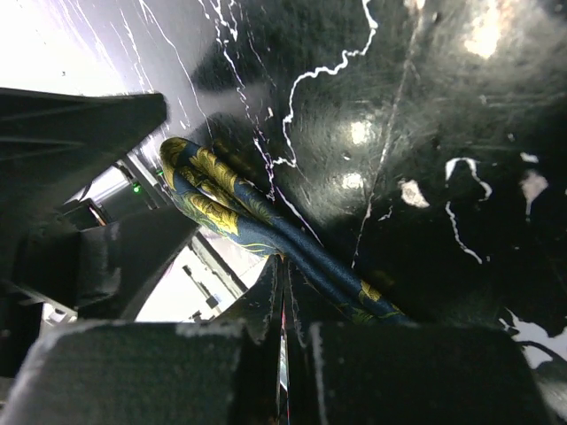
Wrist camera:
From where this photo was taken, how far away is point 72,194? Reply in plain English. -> It's 12.2 cm away.
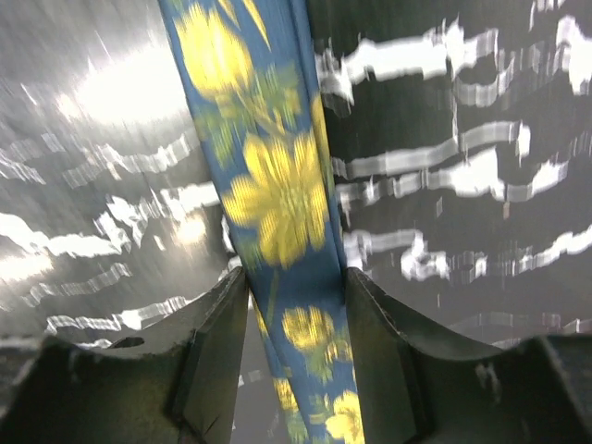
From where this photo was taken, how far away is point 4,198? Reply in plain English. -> It's 12.8 cm away.
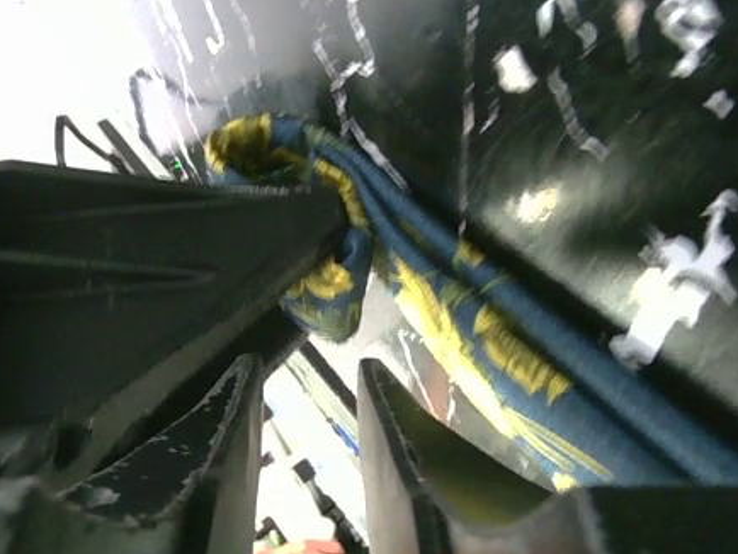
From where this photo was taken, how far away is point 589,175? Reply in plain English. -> It's 9.8 cm away.
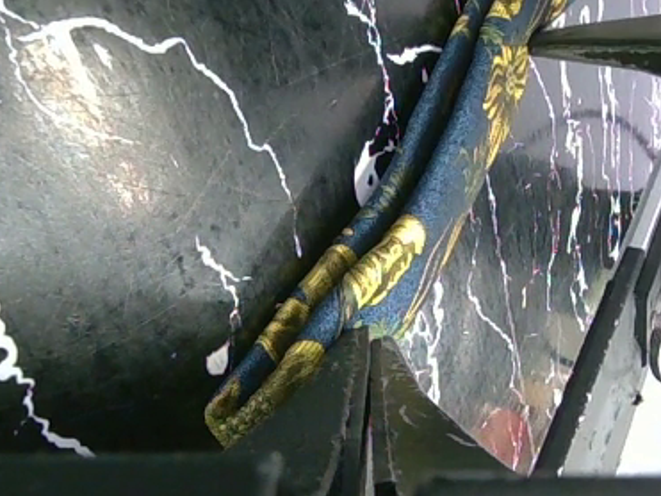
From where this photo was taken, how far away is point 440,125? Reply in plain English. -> It's 16.8 cm away.
